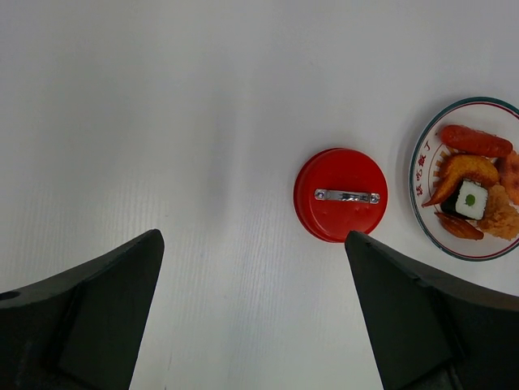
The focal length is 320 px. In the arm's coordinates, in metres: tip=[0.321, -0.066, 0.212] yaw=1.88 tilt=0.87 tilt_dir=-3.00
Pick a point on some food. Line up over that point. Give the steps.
Food: pixel (478, 142)
Going straight down, the gripper lands at: (223, 212)
Gap right in the picture ≈ 0.295 m
Gap up in the picture ≈ 0.084 m
Picture right, in the arm's axes = (cos(yaw), sin(yaw)) = (cos(1.88), sin(1.88)) = (-0.304, 0.953)
Picture up, in the arm's axes = (-sin(yaw), cos(yaw)) = (-0.953, -0.304)
Move = gap right · picture right + gap up · picture up = 0.295 · (-0.304, 0.953) + 0.084 · (-0.953, -0.304) = (-0.170, 0.256) m
Target = tip + move = (0.321, -0.066) + (-0.170, 0.256) = (0.151, 0.190) m
Distance to move = √((-0.170)² + 0.256²) = 0.307 m
Lined up before the move (within 0.02 m)? 0.307 ≥ 0.02, so no
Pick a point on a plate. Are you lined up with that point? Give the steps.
Plate: pixel (491, 115)
Going straight down, the gripper lands at: (223, 212)
Gap right in the picture ≈ 0.327 m
Gap up in the picture ≈ 0.121 m
Picture right, in the arm's axes = (cos(yaw), sin(yaw)) = (cos(1.88), sin(1.88)) = (-0.304, 0.953)
Picture up, in the arm's axes = (-sin(yaw), cos(yaw)) = (-0.953, -0.304)
Move = gap right · picture right + gap up · picture up = 0.327 · (-0.304, 0.953) + 0.121 · (-0.953, -0.304) = (-0.215, 0.275) m
Target = tip + move = (0.321, -0.066) + (-0.215, 0.275) = (0.106, 0.209) m
Distance to move = √((-0.215)² + 0.275²) = 0.349 m
Lined up (within 0.02 m)? 0.349 ≥ 0.02, so no
